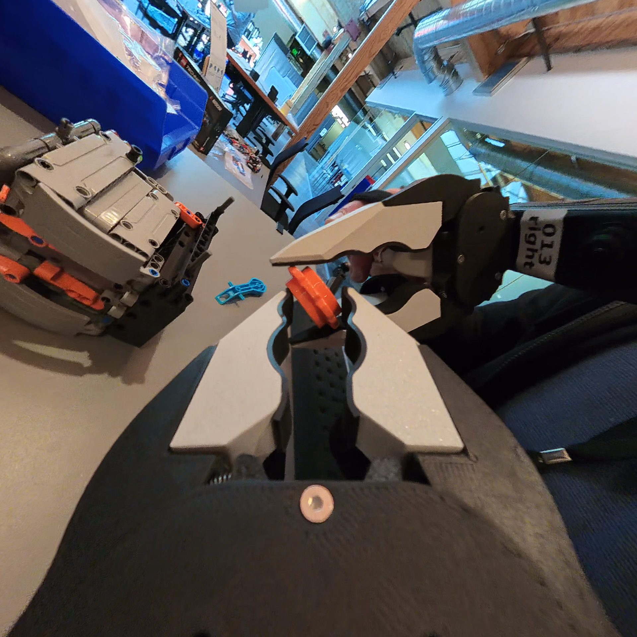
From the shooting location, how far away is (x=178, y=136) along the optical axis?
1.258ft

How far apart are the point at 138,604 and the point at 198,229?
24.0 centimetres

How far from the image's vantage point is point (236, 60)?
79.73 inches

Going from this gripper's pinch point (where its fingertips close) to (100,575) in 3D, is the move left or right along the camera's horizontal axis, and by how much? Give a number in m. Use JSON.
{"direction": "left", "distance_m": 0.034}

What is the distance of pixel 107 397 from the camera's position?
174mm

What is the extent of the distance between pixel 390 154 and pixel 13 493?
5596 millimetres

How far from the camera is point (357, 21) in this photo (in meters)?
4.81

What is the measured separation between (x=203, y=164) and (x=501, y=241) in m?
0.54

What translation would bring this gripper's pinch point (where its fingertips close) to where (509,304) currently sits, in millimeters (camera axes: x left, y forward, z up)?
(-274, 232, 5)

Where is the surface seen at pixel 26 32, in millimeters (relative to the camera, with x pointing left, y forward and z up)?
(263, 240, 257)

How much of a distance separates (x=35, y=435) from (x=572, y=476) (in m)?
0.35

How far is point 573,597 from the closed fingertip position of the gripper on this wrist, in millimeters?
131

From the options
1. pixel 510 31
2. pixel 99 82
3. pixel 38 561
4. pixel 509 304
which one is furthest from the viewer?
pixel 510 31

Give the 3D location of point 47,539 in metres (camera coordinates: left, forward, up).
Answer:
(0.126, 0.124, -0.103)

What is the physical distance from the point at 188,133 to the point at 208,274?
0.27 m

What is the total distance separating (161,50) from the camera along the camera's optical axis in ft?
1.28

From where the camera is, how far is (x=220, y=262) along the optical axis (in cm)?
36.1

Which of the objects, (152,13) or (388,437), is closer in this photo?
(388,437)

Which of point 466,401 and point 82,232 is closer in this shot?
point 466,401

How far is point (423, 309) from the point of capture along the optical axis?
0.17 metres

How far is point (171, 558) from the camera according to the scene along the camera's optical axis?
43 millimetres

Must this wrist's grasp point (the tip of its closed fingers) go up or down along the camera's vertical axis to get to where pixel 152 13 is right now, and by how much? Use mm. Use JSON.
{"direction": "up", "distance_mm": 4066}

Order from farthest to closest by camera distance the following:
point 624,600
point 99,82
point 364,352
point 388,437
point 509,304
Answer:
1. point 509,304
2. point 99,82
3. point 624,600
4. point 364,352
5. point 388,437

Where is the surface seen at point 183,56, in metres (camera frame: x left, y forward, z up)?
(0.682, 1.352, 1.325)

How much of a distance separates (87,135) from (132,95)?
16.2 centimetres

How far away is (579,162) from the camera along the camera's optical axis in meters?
2.52

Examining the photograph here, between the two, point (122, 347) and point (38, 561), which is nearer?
point (38, 561)
